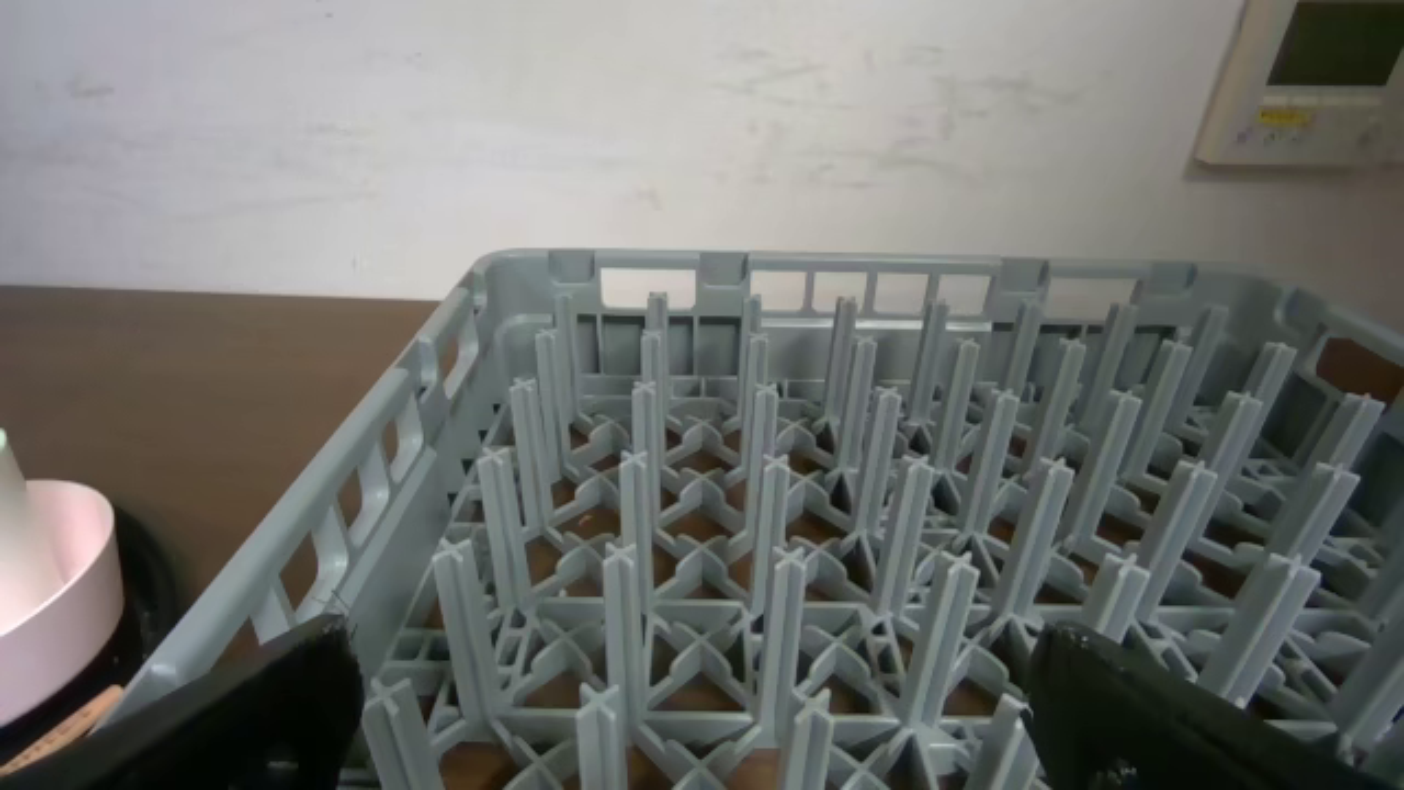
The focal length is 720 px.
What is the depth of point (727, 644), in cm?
29.4
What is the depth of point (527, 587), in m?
0.311
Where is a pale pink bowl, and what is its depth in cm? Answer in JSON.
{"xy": [55, 639], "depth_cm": 26.8}
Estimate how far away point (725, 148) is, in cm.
55.8
